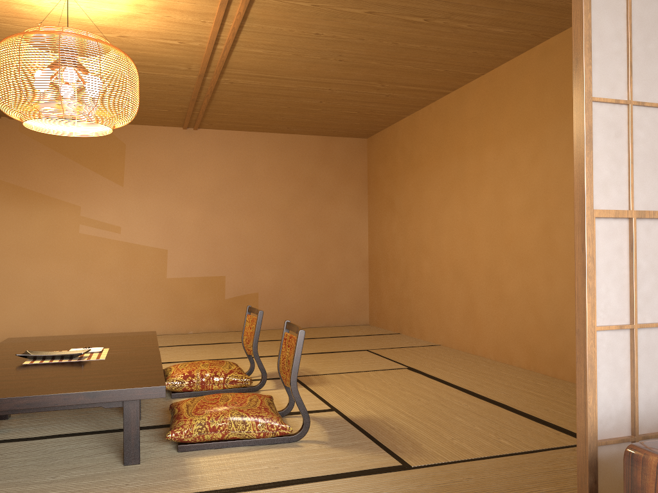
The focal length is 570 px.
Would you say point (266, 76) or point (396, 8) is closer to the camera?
point (396, 8)

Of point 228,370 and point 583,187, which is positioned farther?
point 228,370

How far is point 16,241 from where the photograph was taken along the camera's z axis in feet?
20.8

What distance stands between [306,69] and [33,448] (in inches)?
138

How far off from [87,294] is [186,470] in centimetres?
471

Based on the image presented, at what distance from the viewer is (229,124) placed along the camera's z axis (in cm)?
679

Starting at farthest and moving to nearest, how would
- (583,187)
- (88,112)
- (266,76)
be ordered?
(266,76), (88,112), (583,187)

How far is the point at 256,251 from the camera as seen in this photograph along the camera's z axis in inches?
282

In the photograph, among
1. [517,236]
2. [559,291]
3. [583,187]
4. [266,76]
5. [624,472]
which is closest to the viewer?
[624,472]

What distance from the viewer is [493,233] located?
490 centimetres

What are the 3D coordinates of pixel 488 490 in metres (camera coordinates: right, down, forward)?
(0.61, 0.89, 2.17)

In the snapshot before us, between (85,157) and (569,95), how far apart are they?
5170 mm

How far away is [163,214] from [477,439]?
200 inches

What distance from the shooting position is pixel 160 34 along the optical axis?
405 cm

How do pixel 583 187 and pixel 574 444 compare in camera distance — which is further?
pixel 574 444

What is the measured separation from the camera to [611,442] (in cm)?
147

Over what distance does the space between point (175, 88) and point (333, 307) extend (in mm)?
3444

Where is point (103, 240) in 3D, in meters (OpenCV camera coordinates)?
(-2.62, -0.20, 6.62)

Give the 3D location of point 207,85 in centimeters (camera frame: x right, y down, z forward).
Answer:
(-112, -159, 525)

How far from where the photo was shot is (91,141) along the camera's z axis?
6587 millimetres

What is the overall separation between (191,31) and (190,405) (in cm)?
261

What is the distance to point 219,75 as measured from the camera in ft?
16.3

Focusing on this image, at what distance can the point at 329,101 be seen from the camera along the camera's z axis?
5.81 metres
